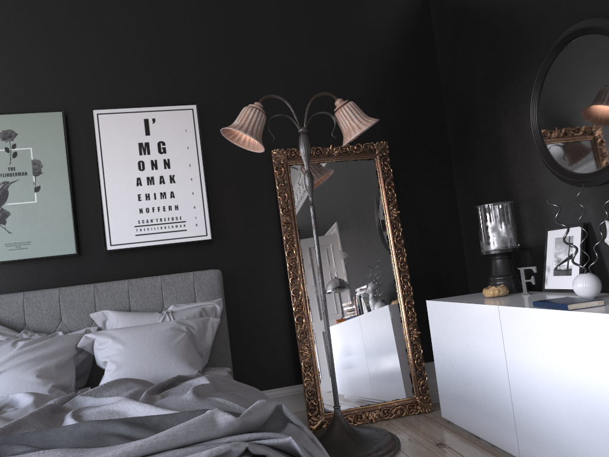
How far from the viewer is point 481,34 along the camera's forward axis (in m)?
3.93

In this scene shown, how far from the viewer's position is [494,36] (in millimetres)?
3781

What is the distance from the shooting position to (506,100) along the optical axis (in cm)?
373

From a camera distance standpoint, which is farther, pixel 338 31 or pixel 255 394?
pixel 338 31

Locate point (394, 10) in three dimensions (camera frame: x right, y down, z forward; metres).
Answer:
(0.77, -1.98, 4.56)

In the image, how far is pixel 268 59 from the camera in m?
4.29

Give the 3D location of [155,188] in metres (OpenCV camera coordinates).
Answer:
(-1.12, -0.38, 3.97)

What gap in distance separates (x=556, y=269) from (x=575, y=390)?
3.51 ft

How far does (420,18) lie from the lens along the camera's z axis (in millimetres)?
4609

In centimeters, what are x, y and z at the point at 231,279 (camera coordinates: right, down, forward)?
(-56, 31, 408)

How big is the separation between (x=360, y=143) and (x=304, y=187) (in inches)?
25.0

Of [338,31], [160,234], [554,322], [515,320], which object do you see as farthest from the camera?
[338,31]

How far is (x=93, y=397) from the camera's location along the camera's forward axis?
258 cm

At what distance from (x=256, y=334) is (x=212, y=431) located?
2369mm

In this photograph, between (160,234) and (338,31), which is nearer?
(160,234)

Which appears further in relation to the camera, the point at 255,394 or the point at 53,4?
the point at 53,4

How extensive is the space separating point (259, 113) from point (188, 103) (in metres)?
0.87

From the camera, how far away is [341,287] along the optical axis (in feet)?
13.6

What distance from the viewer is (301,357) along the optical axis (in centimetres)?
398

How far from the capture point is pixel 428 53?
15.1ft

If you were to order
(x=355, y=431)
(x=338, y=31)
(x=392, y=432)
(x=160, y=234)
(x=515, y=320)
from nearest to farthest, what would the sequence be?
(x=515, y=320)
(x=355, y=431)
(x=392, y=432)
(x=160, y=234)
(x=338, y=31)

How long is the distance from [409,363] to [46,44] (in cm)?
367

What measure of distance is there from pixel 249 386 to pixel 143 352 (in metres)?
0.69
